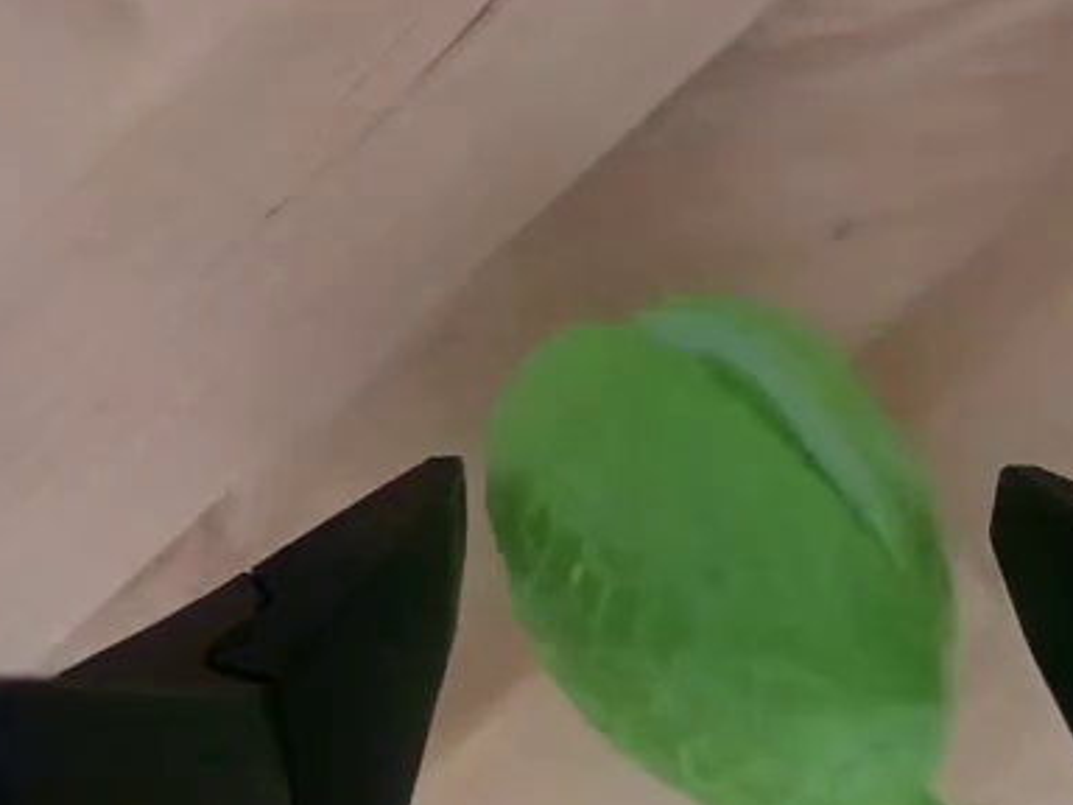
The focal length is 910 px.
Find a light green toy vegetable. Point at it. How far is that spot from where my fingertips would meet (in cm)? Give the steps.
Where the fingertips would meet: at (724, 504), depth: about 10.9 cm
Light green toy vegetable: at (716, 571), depth: about 10.4 cm
Forward = object depth - fingertip depth = 10.4 - 10.9 = -0.5 cm
Right of the fingertips: about -0.1 cm
Down from the fingertips: about 0.7 cm
Straight-line distance = sqrt(forward^2 + right^2 + down^2) = sqrt((-0.5)^2 + (-0.1)^2 + 0.7^2) = 0.9 cm
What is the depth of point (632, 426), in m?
0.108
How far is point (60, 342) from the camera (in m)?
0.129
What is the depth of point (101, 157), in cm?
12.7
